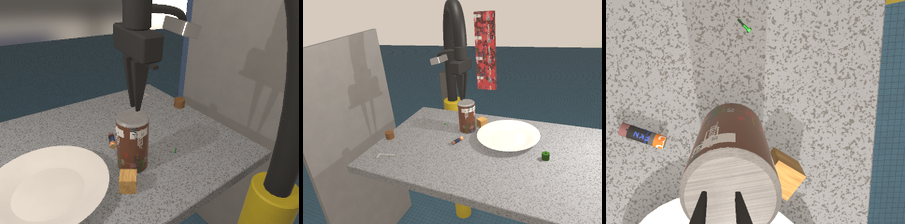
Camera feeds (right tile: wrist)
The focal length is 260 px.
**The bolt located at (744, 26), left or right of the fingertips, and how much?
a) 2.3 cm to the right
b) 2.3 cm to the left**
a

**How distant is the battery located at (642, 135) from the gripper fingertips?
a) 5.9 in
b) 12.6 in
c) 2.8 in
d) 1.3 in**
a

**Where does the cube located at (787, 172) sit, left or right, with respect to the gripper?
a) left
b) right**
b

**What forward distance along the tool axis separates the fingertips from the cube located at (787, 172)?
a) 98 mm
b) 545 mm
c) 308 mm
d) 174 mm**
a

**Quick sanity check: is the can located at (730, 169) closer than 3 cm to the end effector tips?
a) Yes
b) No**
a

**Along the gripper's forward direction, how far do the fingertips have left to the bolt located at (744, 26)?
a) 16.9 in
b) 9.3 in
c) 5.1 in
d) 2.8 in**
c

